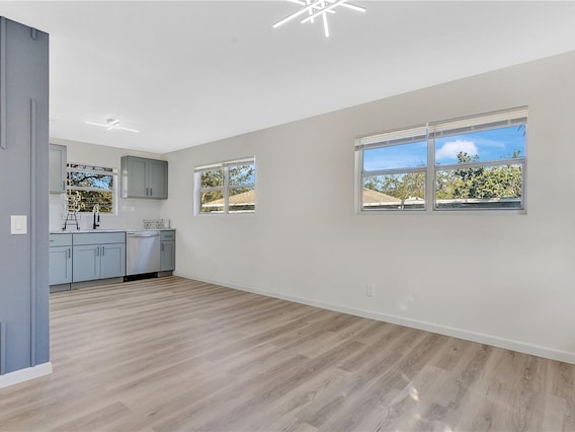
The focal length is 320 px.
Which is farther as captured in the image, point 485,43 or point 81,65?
point 81,65

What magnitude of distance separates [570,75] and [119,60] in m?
3.73

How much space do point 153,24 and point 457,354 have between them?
3.47 meters

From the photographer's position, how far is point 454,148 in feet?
10.5

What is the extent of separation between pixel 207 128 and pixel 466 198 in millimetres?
3644

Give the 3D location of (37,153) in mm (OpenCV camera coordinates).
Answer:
(-1765, -442, 2379)

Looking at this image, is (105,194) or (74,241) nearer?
(74,241)

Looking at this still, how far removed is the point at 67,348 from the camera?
2883 mm

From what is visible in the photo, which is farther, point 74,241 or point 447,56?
point 74,241

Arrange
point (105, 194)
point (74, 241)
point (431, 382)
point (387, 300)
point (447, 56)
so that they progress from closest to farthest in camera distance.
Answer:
point (431, 382) < point (447, 56) < point (387, 300) < point (74, 241) < point (105, 194)

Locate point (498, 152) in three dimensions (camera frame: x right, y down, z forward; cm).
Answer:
(196, -59, 293)

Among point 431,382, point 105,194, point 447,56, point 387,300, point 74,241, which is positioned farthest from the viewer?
point 105,194

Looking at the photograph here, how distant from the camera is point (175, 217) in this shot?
6.59 m

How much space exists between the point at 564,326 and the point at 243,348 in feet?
8.71

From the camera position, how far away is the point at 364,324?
3.50 meters

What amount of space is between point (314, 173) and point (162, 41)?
232cm

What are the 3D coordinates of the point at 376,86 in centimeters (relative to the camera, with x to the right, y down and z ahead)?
(91, -132, 328)

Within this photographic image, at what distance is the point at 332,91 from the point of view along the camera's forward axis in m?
3.43

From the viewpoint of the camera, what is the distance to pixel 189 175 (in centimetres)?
627

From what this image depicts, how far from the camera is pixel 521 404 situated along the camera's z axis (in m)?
1.96

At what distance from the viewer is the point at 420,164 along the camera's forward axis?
3427 mm

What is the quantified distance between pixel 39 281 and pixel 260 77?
96.2 inches

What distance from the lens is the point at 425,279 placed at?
328 centimetres
